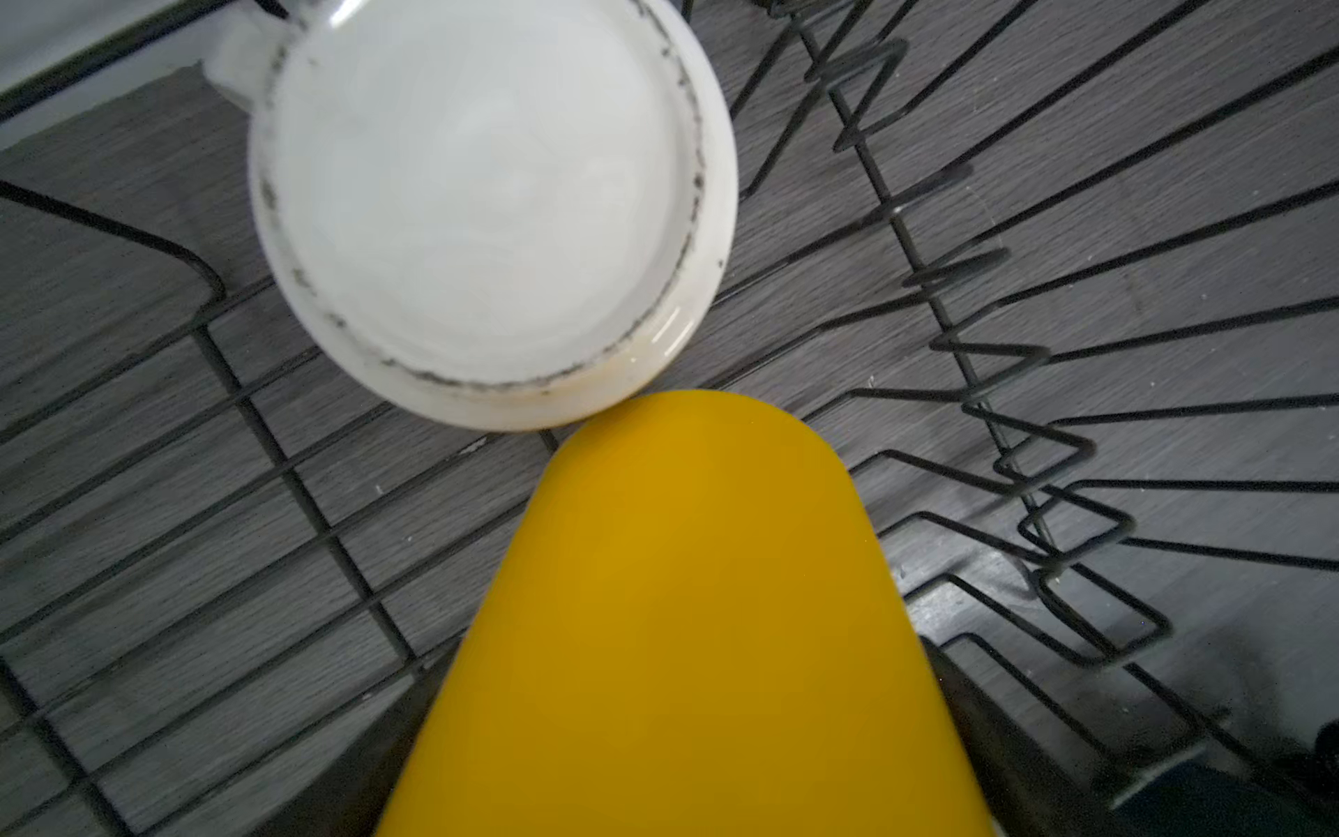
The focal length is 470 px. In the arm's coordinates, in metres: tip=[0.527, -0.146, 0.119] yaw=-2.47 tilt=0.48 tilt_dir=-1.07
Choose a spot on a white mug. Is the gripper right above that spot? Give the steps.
White mug: at (495, 178)
Where the gripper would land: (663, 539)
Error right in the picture ≈ -0.030 m
Error up in the picture ≈ 0.083 m
Picture right, in the arm's axes = (cos(yaw), sin(yaw)) = (cos(-2.47), sin(-2.47)) = (-0.783, -0.622)
Picture up, in the arm's axes = (-sin(yaw), cos(yaw)) = (0.622, -0.783)
Move = error right × picture right + error up × picture up = -0.030 × (-0.783, -0.622) + 0.083 × (0.622, -0.783) = (0.075, -0.046) m
New position = tip + move = (0.527, -0.146) + (0.075, -0.046) = (0.602, -0.192) m
Length of the move = √(0.075² + (-0.046)²) = 0.088 m
Lined up (within 0.02 m)? 0.088 ≥ 0.02, so no
